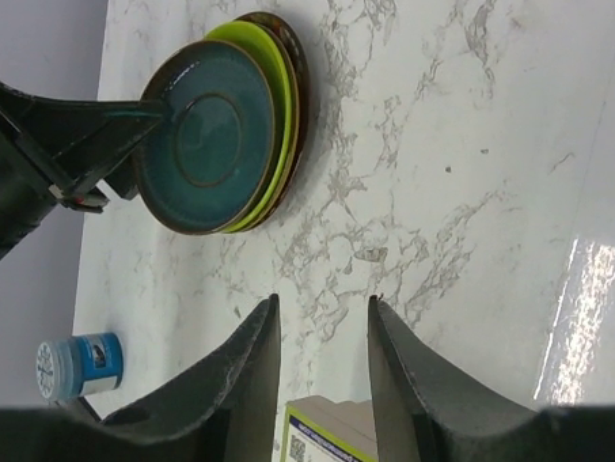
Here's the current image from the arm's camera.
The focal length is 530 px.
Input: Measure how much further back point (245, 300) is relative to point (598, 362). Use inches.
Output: ~7.6 inches.
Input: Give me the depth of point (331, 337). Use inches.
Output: ~13.5 inches.
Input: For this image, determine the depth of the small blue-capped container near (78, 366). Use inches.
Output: ~21.8 inches.
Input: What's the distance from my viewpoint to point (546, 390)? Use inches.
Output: ~9.4 inches.
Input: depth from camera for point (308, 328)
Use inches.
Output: ~14.2 inches.
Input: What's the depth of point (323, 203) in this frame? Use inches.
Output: ~13.8 inches.
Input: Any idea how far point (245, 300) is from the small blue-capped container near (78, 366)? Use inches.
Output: ~9.7 inches.
